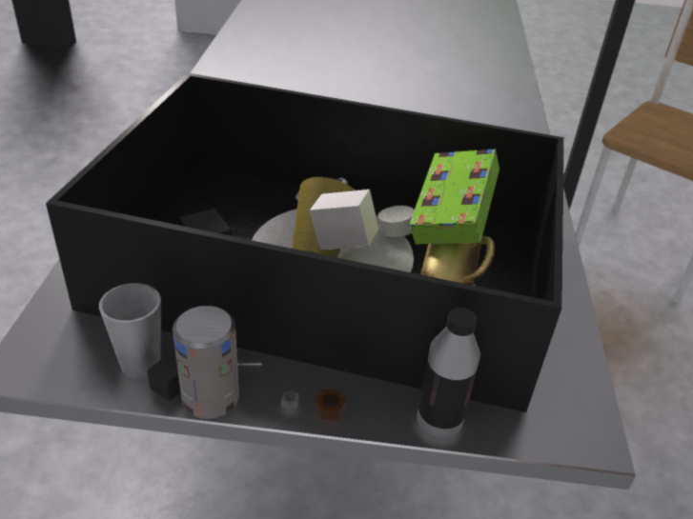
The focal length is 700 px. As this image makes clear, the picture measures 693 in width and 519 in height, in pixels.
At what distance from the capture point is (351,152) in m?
1.143

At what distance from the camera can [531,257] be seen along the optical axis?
1.072 meters

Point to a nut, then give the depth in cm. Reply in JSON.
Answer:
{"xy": [330, 410], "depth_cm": 80.7}

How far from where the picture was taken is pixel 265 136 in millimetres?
1165

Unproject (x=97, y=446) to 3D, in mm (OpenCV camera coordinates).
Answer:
(-619, 465, 1754)

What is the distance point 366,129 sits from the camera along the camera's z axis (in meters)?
1.111

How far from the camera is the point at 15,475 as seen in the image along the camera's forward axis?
167.6cm

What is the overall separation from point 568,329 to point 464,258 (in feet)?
0.643

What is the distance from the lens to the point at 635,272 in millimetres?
2447

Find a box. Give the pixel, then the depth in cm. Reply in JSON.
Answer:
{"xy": [344, 220], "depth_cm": 90.4}

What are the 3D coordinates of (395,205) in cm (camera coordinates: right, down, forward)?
(8.2, -9.1, 117.7)

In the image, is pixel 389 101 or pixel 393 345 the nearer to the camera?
pixel 393 345

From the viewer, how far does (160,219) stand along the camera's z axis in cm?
110.4

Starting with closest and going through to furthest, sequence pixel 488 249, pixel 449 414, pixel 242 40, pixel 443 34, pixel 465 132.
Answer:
pixel 449 414 < pixel 488 249 < pixel 465 132 < pixel 242 40 < pixel 443 34

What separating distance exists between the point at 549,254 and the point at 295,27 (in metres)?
1.168

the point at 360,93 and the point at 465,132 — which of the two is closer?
the point at 465,132

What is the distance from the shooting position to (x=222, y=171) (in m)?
1.226

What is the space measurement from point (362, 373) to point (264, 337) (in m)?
0.130

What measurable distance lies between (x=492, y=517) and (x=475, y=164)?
1036mm
